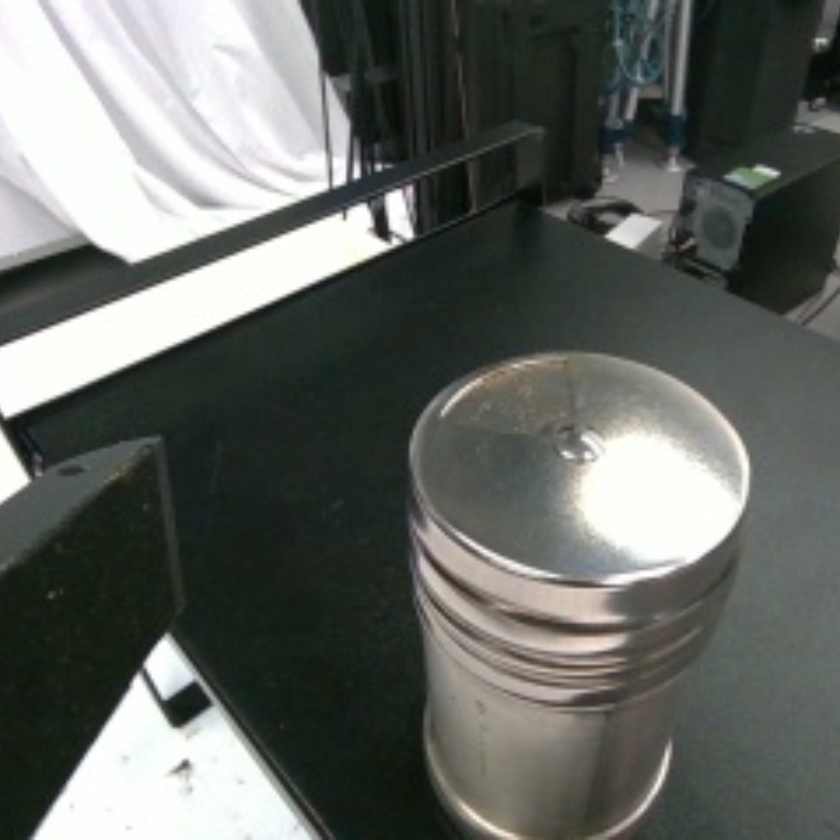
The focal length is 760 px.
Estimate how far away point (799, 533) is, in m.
0.182
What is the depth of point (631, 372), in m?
0.100
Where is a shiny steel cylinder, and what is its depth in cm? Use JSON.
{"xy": [579, 463], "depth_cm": 8.7}
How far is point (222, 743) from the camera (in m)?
0.296
